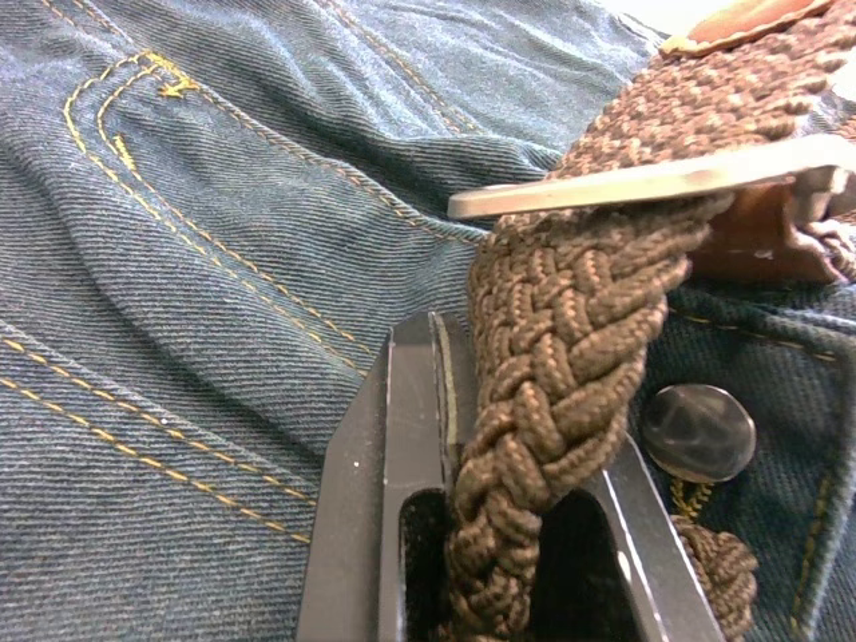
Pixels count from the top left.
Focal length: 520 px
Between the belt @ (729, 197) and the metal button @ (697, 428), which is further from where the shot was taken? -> The metal button is farther.
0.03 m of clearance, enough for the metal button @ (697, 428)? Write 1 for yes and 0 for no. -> 1
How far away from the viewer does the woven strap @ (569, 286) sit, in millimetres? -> It's roughly 58 mm from the lens.
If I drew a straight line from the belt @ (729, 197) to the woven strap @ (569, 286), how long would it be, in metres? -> Roughly 0.019 m in a straight line.
